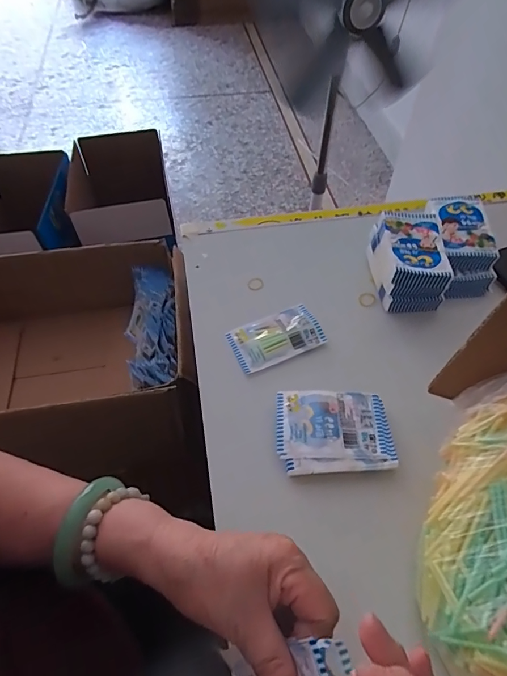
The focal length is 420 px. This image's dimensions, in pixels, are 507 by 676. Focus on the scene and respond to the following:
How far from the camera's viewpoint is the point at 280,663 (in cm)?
24.4

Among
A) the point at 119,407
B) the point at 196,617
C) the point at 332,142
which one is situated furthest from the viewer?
the point at 332,142

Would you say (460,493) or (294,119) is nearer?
(460,493)

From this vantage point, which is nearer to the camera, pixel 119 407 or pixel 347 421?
pixel 347 421

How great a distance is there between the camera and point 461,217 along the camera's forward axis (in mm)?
543

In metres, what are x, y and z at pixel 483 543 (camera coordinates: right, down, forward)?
(0.168, 0.150, 0.307)

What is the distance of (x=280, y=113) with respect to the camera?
2143 mm

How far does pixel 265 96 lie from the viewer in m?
2.228

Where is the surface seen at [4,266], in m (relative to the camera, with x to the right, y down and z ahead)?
(-0.415, -0.119, 0.702)

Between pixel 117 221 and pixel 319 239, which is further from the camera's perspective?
pixel 117 221

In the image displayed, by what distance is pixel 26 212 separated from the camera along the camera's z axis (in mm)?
1141

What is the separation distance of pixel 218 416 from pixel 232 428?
0.074 feet

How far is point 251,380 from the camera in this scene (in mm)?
468

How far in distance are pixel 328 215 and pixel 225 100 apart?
6.509 feet

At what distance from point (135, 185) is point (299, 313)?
85.5 cm

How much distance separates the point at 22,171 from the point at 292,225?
0.837 metres

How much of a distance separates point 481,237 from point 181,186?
151.5 cm

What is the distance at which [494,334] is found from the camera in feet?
1.139

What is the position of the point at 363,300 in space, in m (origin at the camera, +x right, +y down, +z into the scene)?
(0.140, -0.048, 0.538)

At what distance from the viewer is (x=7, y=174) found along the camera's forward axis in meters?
1.088

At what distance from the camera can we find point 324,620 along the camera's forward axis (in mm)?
251

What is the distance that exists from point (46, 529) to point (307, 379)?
0.934 ft

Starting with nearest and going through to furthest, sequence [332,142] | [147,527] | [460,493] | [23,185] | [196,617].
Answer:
[196,617]
[147,527]
[460,493]
[23,185]
[332,142]
